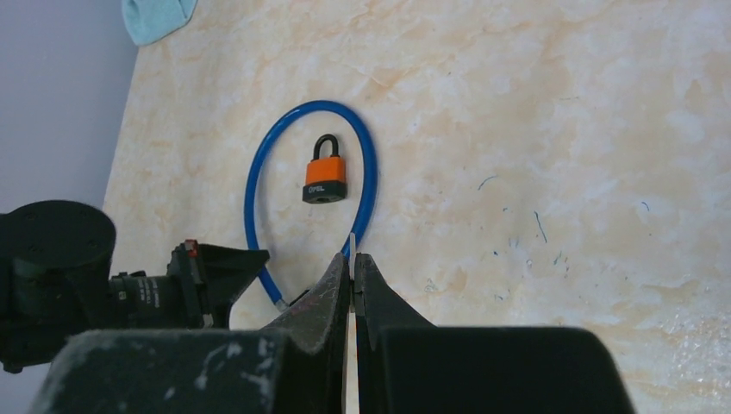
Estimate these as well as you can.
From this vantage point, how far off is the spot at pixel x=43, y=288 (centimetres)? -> Roughly 22.5 cm.
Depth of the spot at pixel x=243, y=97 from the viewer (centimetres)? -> It's roughly 49.6 cm from the lens.
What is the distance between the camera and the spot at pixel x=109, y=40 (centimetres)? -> 69.1 cm.
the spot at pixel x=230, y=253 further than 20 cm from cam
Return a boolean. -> true
